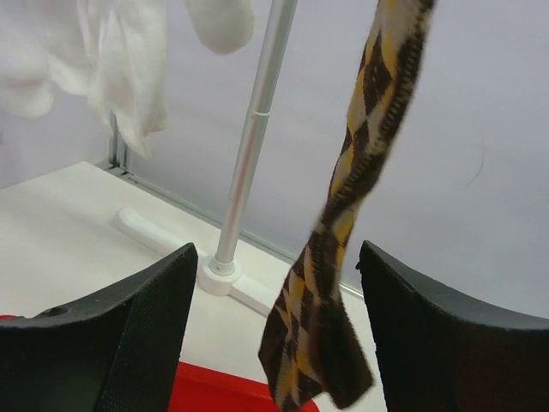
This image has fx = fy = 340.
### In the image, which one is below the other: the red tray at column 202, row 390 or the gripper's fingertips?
the red tray at column 202, row 390

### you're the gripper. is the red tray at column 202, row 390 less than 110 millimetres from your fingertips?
no

